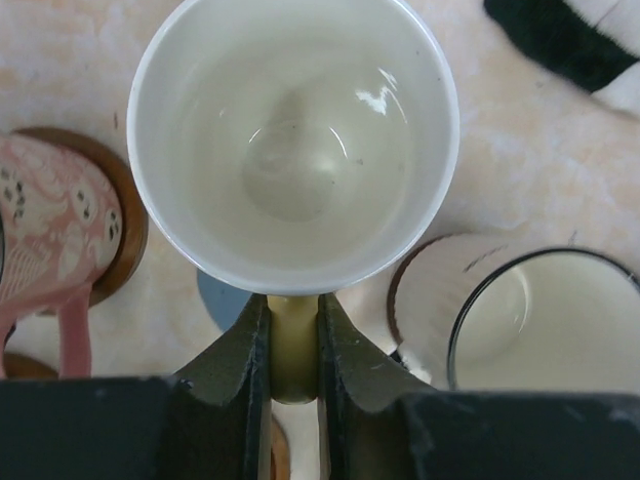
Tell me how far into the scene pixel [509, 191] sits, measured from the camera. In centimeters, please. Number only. 28.1
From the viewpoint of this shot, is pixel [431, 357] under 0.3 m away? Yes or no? Yes.
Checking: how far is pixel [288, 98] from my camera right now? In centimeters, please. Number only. 13.9
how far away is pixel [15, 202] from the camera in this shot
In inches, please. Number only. 5.7
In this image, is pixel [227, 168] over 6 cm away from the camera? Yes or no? Yes.
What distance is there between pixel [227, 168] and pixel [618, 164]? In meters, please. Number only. 0.263
